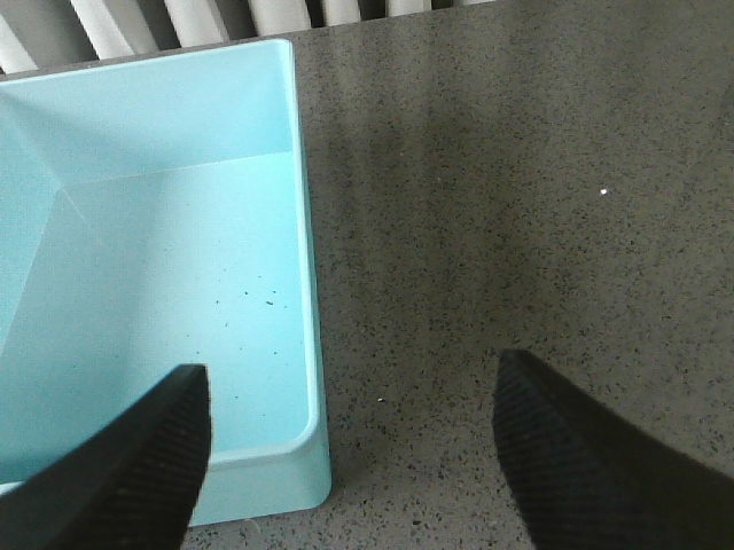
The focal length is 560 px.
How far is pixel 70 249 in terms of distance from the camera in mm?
453

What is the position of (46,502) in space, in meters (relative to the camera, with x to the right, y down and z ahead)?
(-0.039, 0.031, 0.068)

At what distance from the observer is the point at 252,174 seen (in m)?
0.485

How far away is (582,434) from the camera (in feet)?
0.265

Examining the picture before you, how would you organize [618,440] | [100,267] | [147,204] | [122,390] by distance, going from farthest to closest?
1. [147,204]
2. [100,267]
3. [122,390]
4. [618,440]

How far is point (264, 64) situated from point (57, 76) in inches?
6.11

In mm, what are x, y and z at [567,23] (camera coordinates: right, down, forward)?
(205, -233, 583)

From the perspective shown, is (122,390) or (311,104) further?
(311,104)

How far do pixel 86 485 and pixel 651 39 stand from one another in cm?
61.3

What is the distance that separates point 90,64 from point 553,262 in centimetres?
55.1

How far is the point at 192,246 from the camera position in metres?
0.439

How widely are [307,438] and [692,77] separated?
1.565 feet

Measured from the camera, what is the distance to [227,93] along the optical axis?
17.80 inches

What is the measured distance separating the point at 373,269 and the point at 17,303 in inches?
10.48

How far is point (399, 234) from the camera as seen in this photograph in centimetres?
42.6

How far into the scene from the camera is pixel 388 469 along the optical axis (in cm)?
31.6

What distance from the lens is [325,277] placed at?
0.408 metres

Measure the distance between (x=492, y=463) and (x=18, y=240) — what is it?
1.250 ft

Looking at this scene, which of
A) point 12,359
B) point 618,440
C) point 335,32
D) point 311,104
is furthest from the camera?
point 335,32

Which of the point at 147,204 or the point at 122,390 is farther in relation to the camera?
the point at 147,204

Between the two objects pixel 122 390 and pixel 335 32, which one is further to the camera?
pixel 335 32

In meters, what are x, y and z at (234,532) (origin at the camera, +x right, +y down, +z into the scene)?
(-0.071, 0.152, 0.304)

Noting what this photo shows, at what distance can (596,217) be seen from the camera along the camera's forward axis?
41.4 cm
